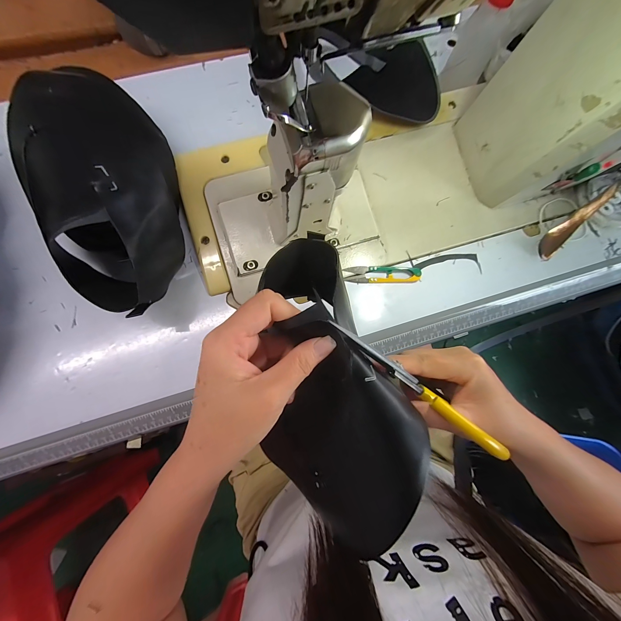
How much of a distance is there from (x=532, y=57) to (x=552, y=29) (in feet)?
0.071

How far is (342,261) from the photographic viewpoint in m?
0.359

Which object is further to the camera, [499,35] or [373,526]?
[499,35]

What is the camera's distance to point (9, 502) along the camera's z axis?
0.768 metres

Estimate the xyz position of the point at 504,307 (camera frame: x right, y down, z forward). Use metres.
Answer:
(0.269, -0.004, 0.367)

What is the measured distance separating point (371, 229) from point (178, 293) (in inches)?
10.64

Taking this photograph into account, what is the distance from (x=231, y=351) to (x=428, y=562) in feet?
0.781

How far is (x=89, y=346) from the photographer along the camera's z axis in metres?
0.330

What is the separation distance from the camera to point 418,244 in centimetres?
36.8

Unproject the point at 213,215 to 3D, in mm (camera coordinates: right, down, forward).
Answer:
(-130, -127, 351)

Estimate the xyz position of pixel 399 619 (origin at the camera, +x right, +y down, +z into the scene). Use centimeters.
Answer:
(6.0, 20.8, 17.8)

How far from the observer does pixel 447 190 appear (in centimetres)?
37.8

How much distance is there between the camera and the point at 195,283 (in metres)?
0.351

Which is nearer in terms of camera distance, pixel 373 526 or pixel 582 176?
pixel 373 526

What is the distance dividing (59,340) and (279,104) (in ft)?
1.240

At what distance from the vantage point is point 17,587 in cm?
53.5

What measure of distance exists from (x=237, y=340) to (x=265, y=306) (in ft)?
0.081

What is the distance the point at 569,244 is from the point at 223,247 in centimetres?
48.4

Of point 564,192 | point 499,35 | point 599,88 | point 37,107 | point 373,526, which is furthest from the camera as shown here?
point 564,192

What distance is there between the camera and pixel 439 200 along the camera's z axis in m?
0.378

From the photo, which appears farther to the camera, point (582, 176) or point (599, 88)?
point (582, 176)

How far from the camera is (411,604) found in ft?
0.602

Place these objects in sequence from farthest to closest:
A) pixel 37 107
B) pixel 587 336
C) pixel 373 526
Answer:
pixel 587 336
pixel 37 107
pixel 373 526
